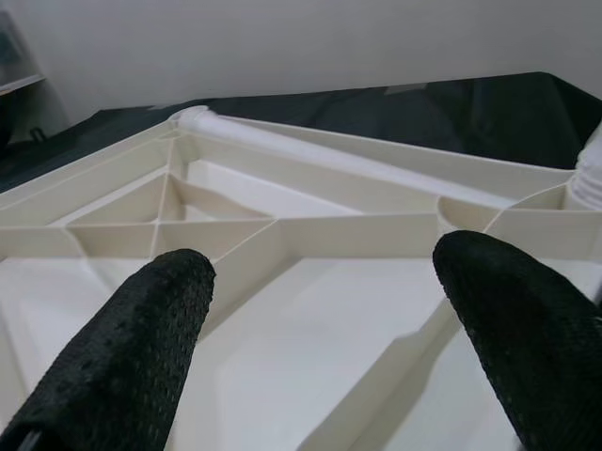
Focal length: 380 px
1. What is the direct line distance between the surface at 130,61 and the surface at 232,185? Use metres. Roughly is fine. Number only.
0.64
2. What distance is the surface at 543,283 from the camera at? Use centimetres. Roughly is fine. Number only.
7
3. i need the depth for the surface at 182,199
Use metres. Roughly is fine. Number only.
0.34
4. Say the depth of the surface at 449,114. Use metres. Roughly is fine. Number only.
0.51
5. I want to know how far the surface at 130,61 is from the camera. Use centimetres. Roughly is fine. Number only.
83
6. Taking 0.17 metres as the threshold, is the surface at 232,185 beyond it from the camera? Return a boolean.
True
